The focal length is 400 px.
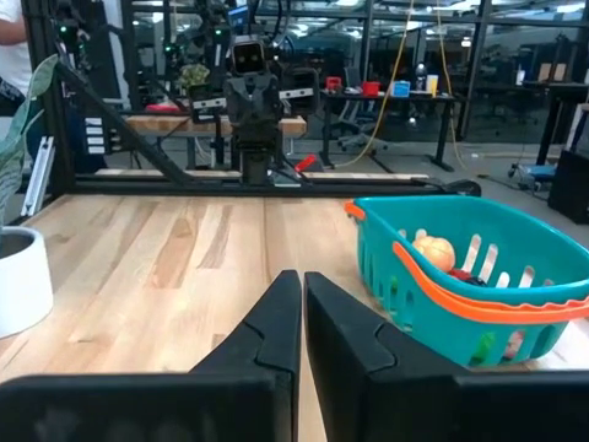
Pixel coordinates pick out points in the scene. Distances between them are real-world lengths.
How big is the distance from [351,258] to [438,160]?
4.67 metres

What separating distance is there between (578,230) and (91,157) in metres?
3.33

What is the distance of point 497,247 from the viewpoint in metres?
0.46

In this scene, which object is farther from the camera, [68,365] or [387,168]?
[387,168]

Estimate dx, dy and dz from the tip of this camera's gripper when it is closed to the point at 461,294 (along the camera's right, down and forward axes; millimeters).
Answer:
(114, 34, 181)

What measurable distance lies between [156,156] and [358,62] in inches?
172.82

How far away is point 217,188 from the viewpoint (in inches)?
29.70

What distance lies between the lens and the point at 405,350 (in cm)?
6.7

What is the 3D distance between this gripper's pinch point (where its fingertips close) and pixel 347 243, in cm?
47.9

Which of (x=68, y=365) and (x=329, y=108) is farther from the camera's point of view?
(x=329, y=108)

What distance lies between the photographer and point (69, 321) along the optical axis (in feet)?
1.23

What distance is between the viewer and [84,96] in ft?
2.20

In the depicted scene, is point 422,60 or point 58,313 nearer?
point 58,313

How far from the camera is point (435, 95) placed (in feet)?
14.09

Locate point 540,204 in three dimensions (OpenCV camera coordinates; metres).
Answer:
(2.119, -0.144, 3.546)

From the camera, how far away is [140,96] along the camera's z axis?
1989mm

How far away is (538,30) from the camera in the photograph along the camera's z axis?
4.65 meters

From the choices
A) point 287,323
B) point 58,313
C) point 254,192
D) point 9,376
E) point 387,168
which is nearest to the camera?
point 287,323

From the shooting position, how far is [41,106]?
0.66m

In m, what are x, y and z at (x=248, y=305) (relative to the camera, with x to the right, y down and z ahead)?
(-0.049, 0.089, 0.421)

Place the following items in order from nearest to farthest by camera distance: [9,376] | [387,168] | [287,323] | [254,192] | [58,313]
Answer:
[287,323]
[9,376]
[58,313]
[254,192]
[387,168]

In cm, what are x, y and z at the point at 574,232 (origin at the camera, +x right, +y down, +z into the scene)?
(205.2, 8.5, 302.3)

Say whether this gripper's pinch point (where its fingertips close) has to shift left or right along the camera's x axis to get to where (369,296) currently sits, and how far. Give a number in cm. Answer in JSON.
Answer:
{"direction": "right", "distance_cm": 7.8}

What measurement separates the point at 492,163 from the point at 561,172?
1529 millimetres

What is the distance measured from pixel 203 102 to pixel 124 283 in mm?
272

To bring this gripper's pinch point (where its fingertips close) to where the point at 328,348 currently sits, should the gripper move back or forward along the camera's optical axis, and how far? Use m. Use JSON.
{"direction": "back", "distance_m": 0.024}

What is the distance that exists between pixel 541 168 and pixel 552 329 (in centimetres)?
430.3
